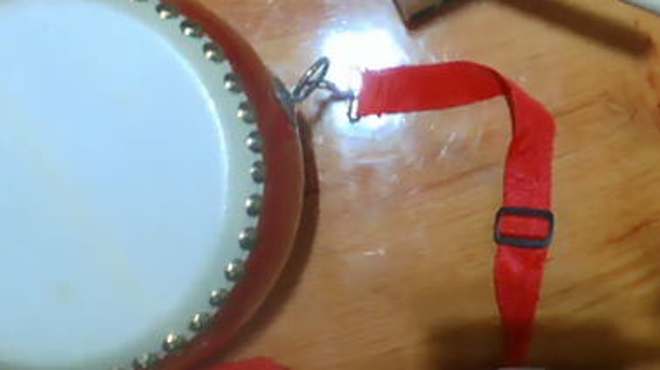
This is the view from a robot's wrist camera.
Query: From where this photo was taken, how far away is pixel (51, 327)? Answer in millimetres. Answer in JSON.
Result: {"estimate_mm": 296}
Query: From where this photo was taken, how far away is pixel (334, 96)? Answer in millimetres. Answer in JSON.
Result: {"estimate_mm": 407}
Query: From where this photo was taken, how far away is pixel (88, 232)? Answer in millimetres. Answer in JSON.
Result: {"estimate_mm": 296}
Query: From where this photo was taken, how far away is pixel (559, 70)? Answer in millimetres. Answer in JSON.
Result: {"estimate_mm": 400}
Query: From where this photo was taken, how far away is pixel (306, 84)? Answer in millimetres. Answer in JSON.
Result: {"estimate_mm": 405}
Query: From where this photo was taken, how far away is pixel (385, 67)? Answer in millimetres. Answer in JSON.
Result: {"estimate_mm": 406}
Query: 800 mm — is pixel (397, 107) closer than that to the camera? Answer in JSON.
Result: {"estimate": true}
